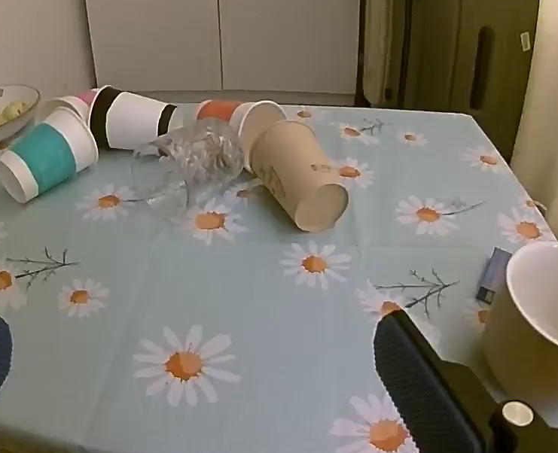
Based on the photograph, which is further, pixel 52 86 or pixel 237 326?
pixel 52 86

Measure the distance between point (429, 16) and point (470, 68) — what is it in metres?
0.174

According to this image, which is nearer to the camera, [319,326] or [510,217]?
[319,326]

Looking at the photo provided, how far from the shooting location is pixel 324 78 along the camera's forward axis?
165.8 centimetres

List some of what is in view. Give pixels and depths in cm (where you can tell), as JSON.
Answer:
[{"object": "daisy-print tablecloth", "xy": [233, 294], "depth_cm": 33.7}, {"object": "brown paper cup", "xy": [299, 174], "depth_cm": 38.0}, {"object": "clear glass", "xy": [190, 162]}, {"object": "teal-banded cup", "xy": [46, 162], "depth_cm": 40.5}, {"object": "small dark box", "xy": [492, 275], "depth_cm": 34.1}, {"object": "black-and-white cup", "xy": [132, 119], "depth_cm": 47.1}]

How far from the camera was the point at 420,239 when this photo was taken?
39.5 centimetres

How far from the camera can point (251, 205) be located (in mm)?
430

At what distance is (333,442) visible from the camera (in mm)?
243

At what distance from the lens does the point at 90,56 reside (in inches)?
65.20

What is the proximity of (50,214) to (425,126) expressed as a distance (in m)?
0.471

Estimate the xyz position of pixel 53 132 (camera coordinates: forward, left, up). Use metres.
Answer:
(0.414, 0.222, 0.093)

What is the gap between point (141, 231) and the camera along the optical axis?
1.288 feet

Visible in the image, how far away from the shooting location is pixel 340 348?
0.984 ft

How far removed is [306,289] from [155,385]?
5.23 inches

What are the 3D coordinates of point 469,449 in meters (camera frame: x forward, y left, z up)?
(0.071, -0.036, -0.040)

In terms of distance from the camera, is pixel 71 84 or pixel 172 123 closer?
pixel 172 123

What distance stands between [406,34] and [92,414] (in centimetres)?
122.8

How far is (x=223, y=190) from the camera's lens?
440 millimetres
